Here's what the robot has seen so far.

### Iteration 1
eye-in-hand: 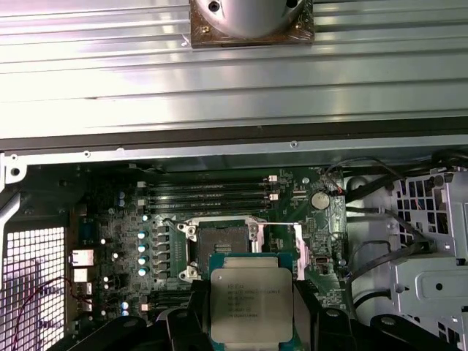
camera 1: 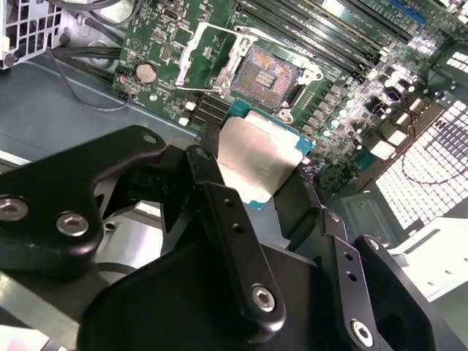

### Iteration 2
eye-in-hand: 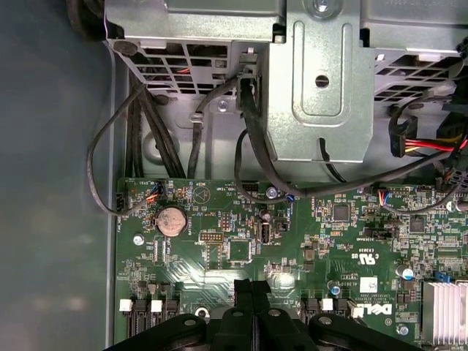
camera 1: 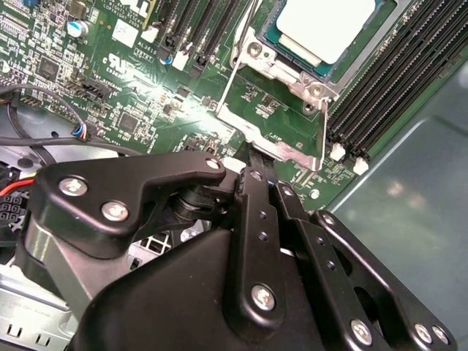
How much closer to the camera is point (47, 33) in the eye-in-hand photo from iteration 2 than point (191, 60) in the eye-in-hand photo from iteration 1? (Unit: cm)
24.2cm.

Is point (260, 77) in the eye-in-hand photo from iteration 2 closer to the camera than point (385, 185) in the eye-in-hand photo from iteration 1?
Yes.

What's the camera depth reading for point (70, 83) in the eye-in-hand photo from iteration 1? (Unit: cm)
36.8cm.

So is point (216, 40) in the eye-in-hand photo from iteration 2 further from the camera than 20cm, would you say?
No.

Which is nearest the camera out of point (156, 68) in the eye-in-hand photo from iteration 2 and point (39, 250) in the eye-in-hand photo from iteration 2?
Point (39, 250) in the eye-in-hand photo from iteration 2.

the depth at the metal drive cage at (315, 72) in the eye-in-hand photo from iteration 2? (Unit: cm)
12.8cm.

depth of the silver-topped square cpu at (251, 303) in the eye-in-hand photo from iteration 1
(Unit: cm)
15.0cm.

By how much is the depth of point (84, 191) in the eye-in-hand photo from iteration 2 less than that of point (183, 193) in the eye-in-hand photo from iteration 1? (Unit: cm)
17.2cm.

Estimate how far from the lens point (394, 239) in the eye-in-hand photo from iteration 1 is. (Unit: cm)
33.1cm.

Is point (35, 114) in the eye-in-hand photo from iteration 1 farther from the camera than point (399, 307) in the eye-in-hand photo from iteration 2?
Yes.

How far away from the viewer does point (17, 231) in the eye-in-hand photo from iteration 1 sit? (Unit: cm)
23.7cm.

